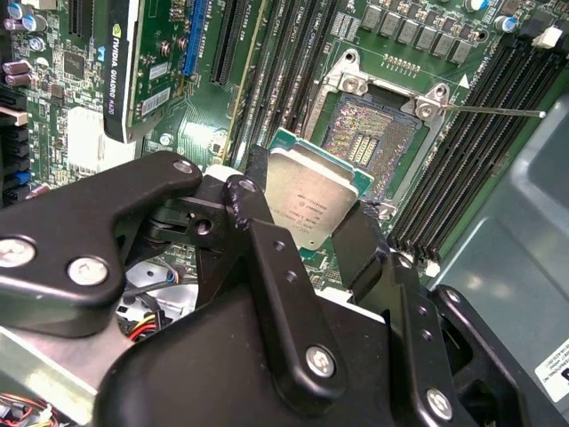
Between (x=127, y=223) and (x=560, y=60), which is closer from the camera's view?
(x=127, y=223)

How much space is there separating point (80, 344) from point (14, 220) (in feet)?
0.084

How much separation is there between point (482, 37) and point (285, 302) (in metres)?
0.192

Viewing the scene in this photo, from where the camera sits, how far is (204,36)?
19.7 centimetres

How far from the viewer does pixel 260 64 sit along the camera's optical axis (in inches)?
7.91

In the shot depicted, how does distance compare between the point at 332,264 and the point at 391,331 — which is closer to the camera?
the point at 391,331

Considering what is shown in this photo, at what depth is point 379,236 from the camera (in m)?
0.130

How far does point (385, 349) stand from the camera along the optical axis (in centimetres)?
8.4

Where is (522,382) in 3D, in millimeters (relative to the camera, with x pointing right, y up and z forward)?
(59, -42, 86)

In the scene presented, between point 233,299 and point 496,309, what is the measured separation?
0.184 metres

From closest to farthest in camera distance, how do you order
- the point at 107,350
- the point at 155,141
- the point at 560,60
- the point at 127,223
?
1. the point at 107,350
2. the point at 127,223
3. the point at 560,60
4. the point at 155,141

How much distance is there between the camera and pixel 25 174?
0.247 m

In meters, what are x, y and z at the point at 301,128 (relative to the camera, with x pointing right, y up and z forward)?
(0.011, 0.051, 0.217)

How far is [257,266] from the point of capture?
3.14 inches

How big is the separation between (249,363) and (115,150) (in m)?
0.203

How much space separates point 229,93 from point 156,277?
0.561ft

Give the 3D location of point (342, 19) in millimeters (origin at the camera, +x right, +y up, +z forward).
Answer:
(32, 103, 187)

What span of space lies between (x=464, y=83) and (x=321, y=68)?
8.2 centimetres

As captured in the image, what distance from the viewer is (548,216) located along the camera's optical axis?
0.184 metres

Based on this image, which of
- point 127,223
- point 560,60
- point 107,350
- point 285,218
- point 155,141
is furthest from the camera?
point 155,141

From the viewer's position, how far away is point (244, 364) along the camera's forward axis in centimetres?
6.3

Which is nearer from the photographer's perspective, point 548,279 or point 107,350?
point 107,350

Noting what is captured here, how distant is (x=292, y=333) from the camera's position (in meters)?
0.064
